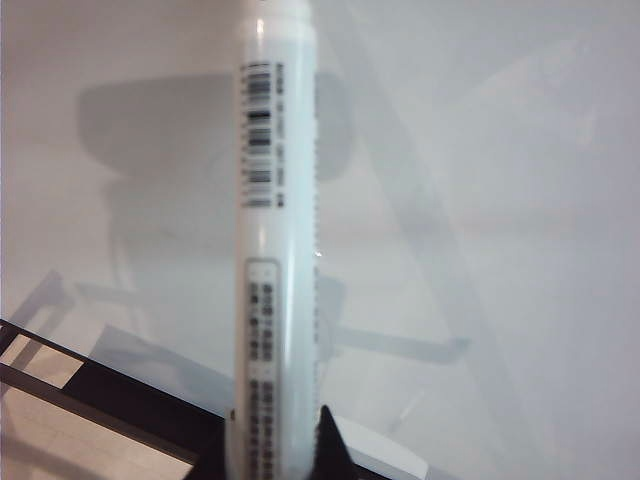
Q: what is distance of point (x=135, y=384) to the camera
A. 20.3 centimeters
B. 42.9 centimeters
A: B. 42.9 centimeters
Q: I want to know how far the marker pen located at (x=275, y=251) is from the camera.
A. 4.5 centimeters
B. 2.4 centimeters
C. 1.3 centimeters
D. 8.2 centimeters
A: D. 8.2 centimeters
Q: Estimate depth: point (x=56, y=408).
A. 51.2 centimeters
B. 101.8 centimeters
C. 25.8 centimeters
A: B. 101.8 centimeters
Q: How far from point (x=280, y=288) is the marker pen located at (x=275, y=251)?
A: 0.7 centimeters
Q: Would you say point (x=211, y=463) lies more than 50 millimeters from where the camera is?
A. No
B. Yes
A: B. Yes
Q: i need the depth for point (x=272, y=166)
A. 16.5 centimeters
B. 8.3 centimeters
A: B. 8.3 centimeters
